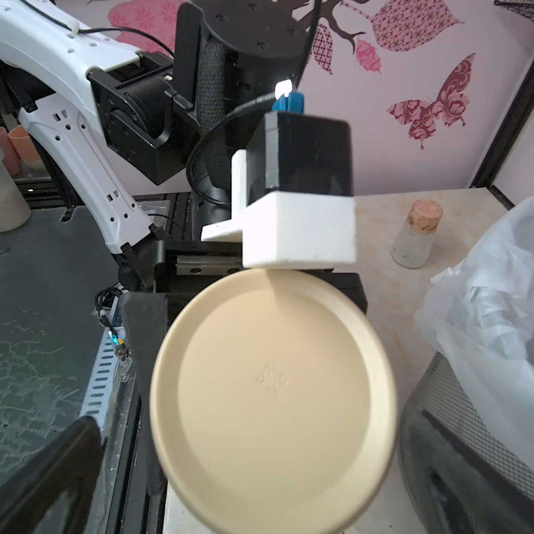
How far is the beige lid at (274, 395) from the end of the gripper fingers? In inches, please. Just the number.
0.4
